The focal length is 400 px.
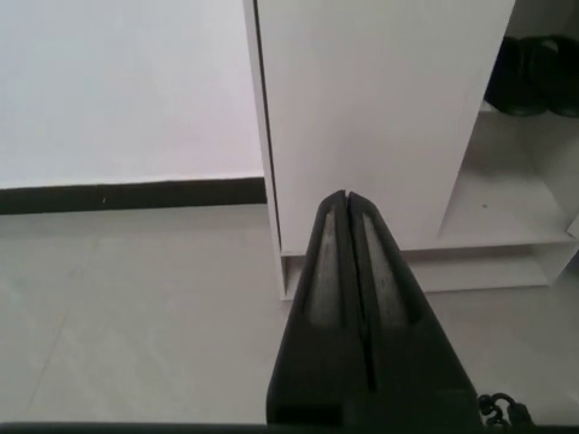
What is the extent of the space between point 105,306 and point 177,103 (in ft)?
1.06

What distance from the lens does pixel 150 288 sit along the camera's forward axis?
0.62 m

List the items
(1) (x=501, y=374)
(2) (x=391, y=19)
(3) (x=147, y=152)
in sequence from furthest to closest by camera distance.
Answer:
(3) (x=147, y=152) > (1) (x=501, y=374) > (2) (x=391, y=19)

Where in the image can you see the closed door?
[376,109]

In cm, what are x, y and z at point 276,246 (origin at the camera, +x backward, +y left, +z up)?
(-49.8, 1.6, -3.7)

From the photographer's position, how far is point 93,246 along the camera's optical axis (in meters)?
0.67

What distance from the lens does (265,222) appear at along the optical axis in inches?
27.33

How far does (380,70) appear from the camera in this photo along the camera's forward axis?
340 mm

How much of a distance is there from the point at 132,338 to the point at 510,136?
66.3cm

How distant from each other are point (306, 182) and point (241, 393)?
0.948 feet

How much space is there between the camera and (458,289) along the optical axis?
0.60m

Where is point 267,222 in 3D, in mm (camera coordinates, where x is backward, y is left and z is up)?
(-694, 39, -9)

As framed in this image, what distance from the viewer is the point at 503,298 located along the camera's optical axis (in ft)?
1.93

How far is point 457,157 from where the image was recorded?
40.5 cm

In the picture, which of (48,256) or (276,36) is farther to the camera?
(48,256)

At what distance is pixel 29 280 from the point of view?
63.8cm

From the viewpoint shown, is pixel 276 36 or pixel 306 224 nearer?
pixel 276 36

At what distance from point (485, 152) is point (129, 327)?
1.979 ft
